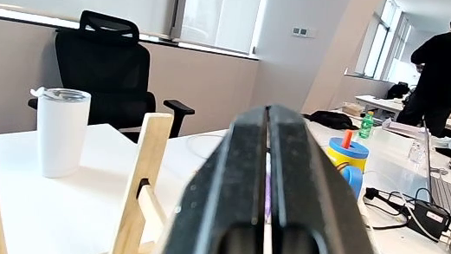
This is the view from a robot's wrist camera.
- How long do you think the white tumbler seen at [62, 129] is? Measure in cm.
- 18.2 centimeters
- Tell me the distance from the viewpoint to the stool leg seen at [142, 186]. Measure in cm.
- 25.0 centimeters
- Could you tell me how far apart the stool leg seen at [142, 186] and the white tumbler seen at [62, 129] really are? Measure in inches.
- 15.0 inches
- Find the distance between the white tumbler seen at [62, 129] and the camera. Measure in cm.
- 51.3 centimeters
